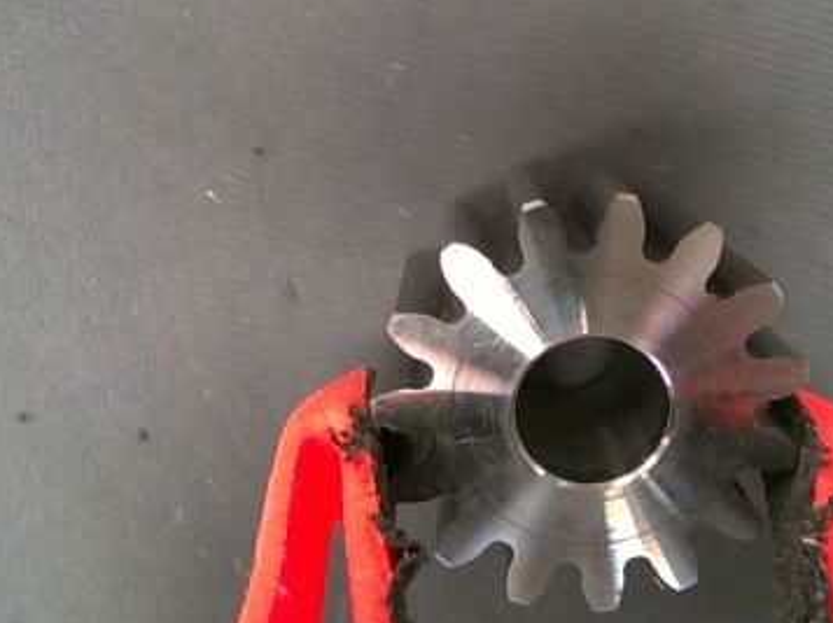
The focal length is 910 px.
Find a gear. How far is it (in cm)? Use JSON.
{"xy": [591, 423], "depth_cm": 8.6}
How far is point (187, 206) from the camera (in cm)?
10.7
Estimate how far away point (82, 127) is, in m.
0.105
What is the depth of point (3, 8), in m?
0.103
